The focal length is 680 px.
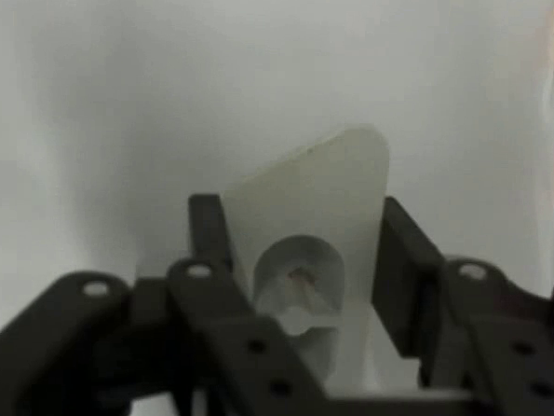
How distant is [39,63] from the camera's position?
0.558 ft

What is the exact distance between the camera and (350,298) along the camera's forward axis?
0.172 metres

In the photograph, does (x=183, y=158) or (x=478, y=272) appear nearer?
(x=478, y=272)

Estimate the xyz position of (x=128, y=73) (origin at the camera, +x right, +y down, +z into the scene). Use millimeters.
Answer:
(-39, -35, 174)

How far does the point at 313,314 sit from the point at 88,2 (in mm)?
96

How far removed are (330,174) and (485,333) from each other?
0.068m

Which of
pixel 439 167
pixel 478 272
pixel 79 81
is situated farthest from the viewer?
pixel 439 167

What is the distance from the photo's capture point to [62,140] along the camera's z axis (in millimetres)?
178

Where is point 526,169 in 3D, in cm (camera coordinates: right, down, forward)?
(6.6, -1.1, 19.9)

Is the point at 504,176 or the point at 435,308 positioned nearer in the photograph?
the point at 435,308

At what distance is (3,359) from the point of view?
0.311ft

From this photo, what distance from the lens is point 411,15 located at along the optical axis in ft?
0.586

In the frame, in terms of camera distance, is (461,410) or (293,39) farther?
(293,39)

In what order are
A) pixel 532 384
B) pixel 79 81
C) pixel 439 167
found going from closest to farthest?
1. pixel 532 384
2. pixel 79 81
3. pixel 439 167

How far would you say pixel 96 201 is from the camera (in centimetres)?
18.6

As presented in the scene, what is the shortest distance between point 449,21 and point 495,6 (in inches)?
0.45

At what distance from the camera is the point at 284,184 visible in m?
0.164

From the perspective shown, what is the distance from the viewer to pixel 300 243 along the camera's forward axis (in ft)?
0.552

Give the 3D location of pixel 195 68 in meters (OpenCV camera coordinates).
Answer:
(-0.021, -0.036, 0.176)

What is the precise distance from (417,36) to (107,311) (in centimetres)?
11.2

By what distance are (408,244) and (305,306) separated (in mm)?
36

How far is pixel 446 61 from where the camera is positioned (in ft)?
0.604

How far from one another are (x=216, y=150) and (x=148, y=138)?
19 millimetres
